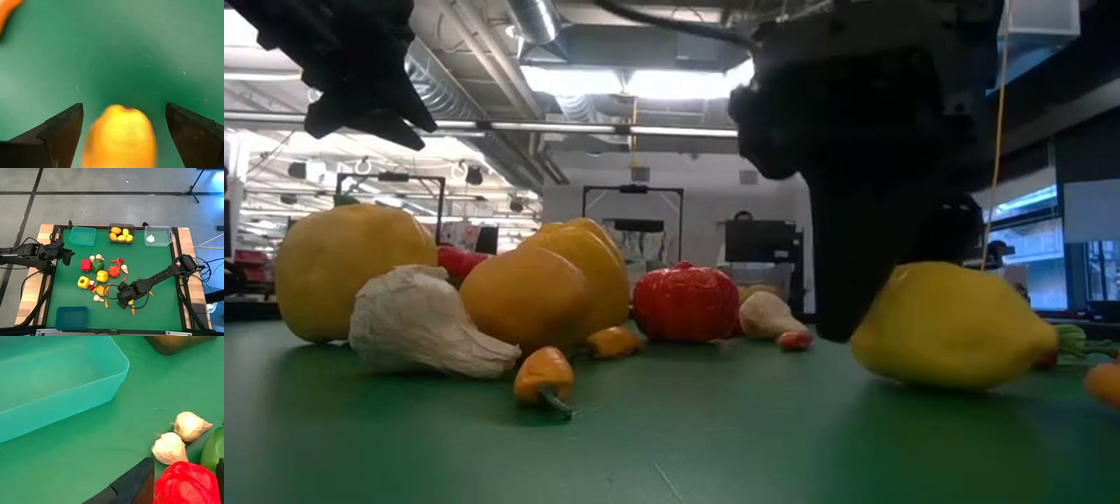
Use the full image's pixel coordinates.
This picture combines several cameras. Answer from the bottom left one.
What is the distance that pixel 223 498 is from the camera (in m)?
0.083

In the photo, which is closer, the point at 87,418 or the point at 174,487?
the point at 174,487

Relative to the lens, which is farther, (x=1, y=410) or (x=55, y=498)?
(x=1, y=410)

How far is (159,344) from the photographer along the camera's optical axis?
388mm

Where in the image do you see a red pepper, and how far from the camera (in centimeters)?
(188,500), 20.8 centimeters

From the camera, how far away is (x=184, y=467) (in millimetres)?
229

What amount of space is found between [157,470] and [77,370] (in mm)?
184

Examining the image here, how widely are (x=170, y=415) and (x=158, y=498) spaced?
0.149 m

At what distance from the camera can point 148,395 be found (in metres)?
0.351

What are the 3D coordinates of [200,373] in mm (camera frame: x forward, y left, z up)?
(393, -159, 85)

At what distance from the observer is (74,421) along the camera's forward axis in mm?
314

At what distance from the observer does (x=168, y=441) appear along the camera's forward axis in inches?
11.01

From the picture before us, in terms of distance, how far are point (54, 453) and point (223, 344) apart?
0.386 m

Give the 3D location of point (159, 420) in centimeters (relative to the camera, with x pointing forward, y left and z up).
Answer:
(33.1, -7.0, 0.0)

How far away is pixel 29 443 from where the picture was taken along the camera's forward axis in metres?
0.292

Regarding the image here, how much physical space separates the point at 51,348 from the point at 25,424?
135 millimetres

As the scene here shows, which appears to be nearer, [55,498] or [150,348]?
[55,498]

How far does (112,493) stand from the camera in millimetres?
69
